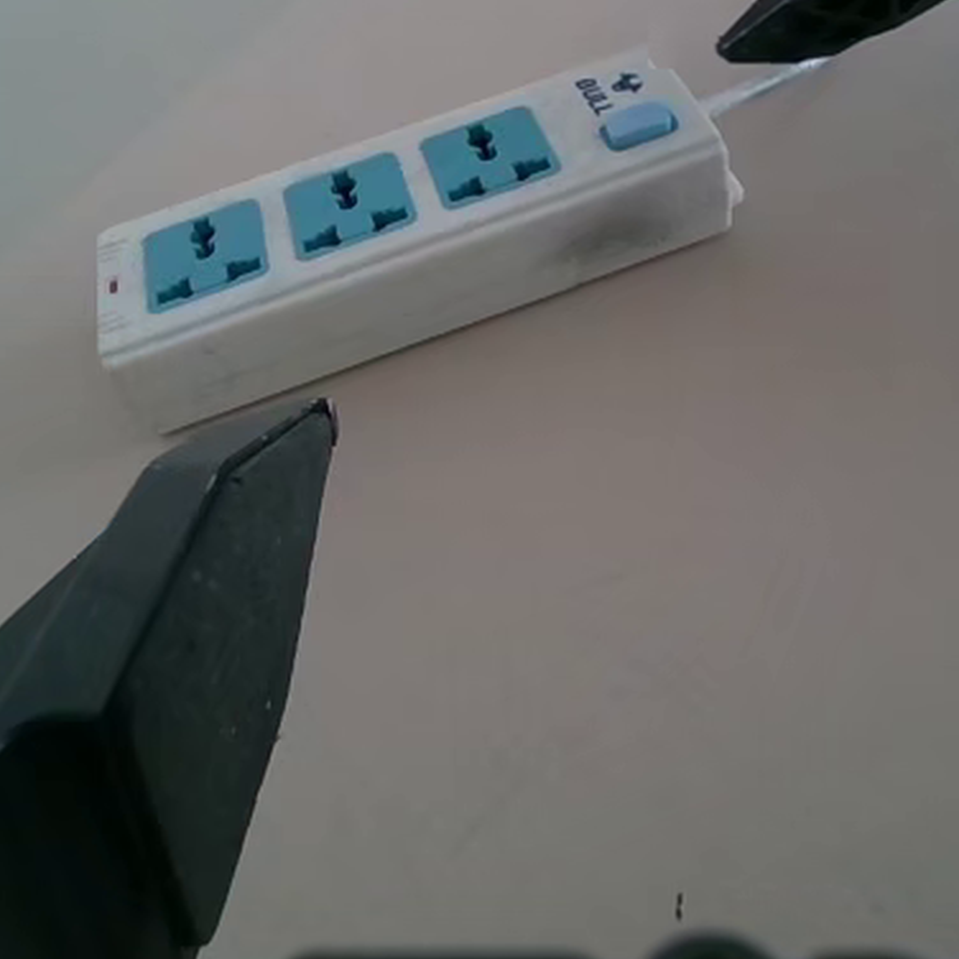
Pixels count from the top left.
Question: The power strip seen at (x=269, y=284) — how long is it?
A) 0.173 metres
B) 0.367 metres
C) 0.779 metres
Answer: A

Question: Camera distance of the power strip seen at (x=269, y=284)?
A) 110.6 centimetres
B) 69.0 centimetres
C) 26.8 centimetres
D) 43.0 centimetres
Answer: C

